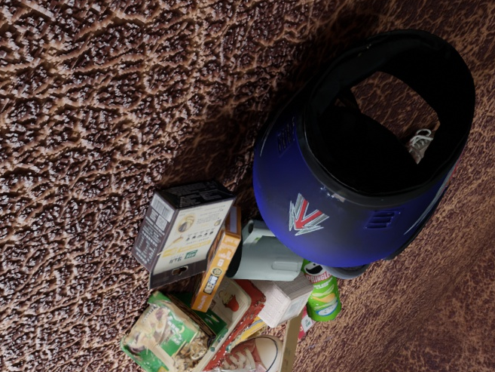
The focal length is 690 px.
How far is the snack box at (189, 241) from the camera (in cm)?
89.7
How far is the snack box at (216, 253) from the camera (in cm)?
100.2
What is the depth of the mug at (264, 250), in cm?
102.6
